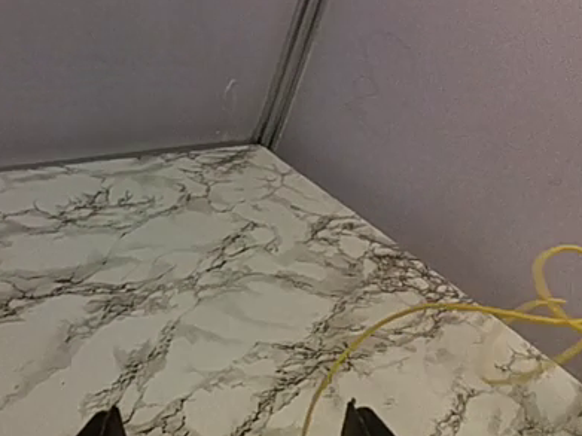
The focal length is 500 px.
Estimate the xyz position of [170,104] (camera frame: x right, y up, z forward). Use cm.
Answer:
(-16.7, 15.7, 67.3)

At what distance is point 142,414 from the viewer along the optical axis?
32.7 centimetres

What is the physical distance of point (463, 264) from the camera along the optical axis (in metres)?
0.686

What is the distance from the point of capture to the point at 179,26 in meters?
0.603

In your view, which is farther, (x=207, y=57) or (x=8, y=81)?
(x=207, y=57)

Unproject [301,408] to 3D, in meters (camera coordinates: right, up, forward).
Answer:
(0.011, -0.152, 0.385)

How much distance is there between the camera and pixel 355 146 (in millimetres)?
769

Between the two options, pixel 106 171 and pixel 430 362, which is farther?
pixel 106 171

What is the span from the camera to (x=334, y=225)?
2.175ft

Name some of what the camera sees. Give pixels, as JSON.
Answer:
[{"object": "cable", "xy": [331, 378]}]

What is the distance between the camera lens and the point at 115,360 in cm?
35.8

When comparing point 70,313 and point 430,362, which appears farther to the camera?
point 430,362

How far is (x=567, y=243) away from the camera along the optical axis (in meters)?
0.585

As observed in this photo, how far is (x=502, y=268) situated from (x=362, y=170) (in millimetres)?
259

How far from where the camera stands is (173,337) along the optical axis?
402 mm

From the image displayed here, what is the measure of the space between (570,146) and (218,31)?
0.493 metres

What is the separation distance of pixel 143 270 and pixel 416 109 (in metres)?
0.443

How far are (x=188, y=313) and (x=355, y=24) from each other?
0.514 metres
